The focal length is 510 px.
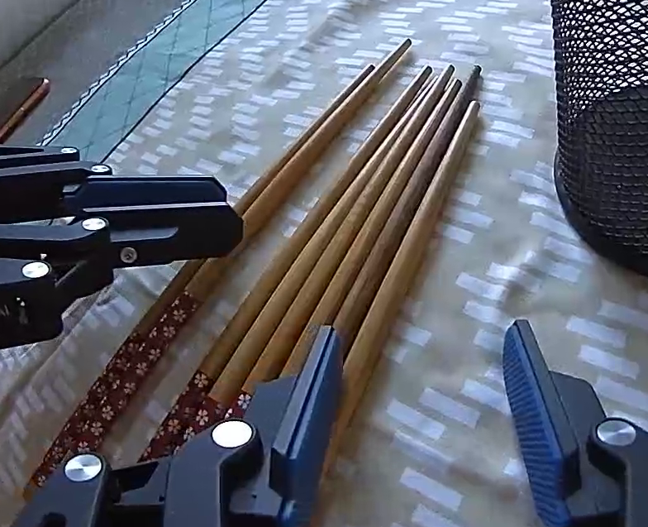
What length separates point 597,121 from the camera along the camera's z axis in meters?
0.10

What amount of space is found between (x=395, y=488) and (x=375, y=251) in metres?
0.07

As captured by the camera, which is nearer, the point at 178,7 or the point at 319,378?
the point at 319,378

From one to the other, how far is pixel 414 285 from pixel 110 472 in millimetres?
101

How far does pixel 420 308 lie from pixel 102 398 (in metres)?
0.12

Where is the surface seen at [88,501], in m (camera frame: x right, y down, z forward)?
(-0.038, 0.037, 0.067)

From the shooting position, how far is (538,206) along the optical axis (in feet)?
0.48

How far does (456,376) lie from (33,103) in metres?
0.39

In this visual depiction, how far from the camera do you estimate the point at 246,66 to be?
25.7 centimetres

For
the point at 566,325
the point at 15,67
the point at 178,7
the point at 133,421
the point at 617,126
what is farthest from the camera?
the point at 15,67

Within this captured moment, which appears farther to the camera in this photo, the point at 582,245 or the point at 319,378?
the point at 582,245

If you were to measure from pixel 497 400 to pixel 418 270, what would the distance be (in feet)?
0.15

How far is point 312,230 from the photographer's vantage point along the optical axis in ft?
0.56

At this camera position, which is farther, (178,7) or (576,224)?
(178,7)

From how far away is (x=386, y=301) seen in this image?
14.3 centimetres

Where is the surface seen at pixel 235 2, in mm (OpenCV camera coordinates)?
(-69, -178, 319)

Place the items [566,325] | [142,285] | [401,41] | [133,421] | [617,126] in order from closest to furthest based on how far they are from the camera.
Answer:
1. [617,126]
2. [566,325]
3. [133,421]
4. [142,285]
5. [401,41]

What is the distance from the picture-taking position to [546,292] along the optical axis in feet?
0.43

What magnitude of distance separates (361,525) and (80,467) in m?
0.07

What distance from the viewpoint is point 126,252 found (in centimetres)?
14.6

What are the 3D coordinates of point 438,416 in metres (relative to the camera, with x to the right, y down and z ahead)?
(0.028, 0.040, 0.124)

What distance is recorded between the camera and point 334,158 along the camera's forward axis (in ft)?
0.63

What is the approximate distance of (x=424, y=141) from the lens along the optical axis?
17.4cm
